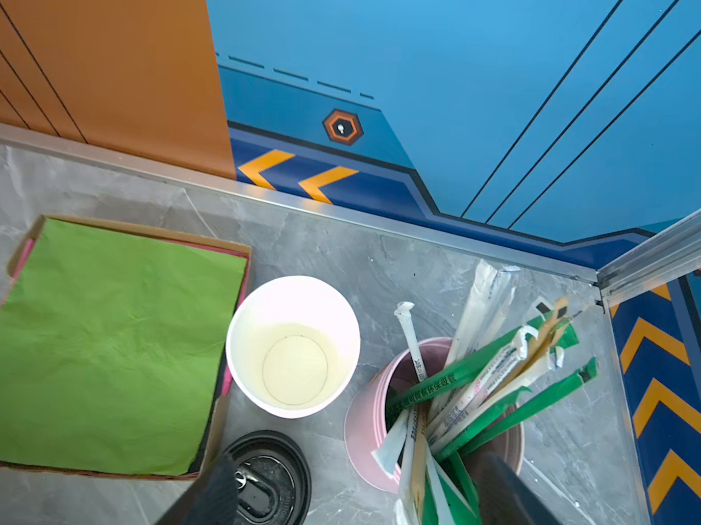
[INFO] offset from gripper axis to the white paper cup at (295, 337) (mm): left 64 / down 111
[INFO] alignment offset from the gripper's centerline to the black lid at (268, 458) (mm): left 79 / down 175
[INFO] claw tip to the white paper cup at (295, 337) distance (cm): 25.0
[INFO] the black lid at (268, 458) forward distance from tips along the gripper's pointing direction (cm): 13.8
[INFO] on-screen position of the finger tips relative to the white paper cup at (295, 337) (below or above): below
